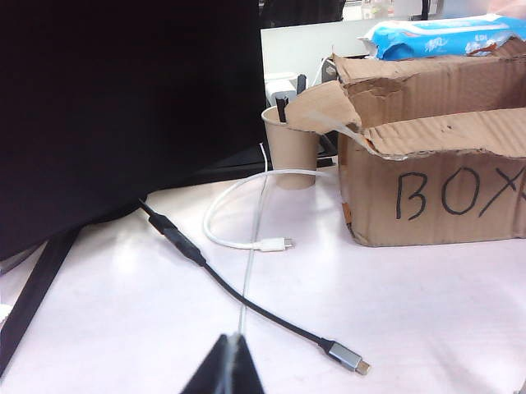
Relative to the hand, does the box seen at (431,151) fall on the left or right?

Right, judging by the image.

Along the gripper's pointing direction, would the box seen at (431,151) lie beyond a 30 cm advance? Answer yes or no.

No.

